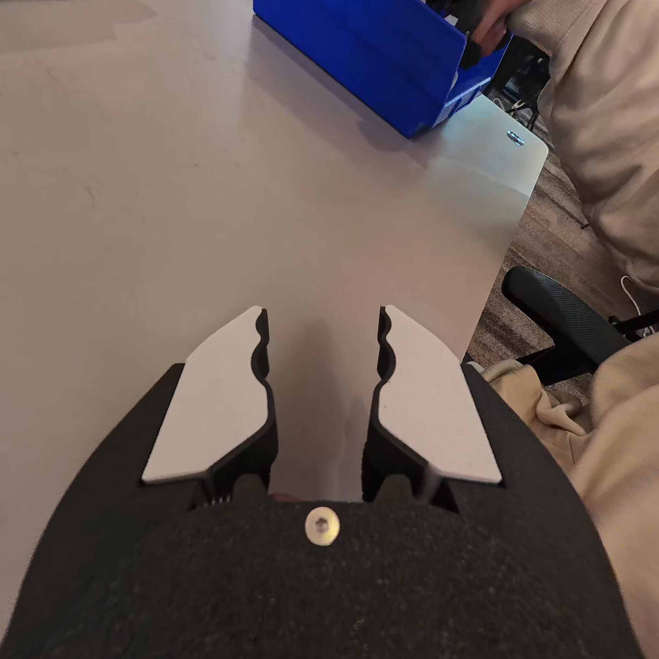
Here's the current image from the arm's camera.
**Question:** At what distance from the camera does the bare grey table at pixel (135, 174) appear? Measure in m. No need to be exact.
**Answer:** 0.20 m.

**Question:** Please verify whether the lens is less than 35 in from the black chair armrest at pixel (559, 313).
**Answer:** Yes.

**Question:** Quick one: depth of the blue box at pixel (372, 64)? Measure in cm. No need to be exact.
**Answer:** 33 cm.

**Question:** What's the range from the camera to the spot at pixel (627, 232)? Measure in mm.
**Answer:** 303 mm.

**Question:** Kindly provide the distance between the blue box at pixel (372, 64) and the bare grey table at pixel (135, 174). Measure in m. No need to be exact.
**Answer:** 0.30 m.

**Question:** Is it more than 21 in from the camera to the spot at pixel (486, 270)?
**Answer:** No.

